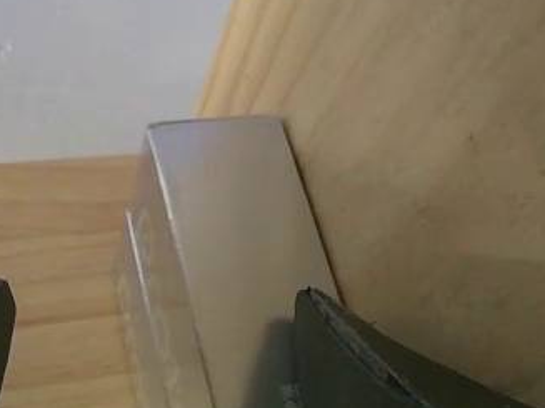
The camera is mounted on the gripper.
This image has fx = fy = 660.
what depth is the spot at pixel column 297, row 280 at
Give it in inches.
6.7 inches
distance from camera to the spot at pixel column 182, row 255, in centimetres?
16.5 centimetres
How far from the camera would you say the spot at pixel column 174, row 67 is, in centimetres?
37.5 centimetres
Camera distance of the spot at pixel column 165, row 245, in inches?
6.8 inches
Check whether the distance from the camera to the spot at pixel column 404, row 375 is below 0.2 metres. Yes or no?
yes
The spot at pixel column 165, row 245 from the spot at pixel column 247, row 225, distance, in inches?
0.9 inches
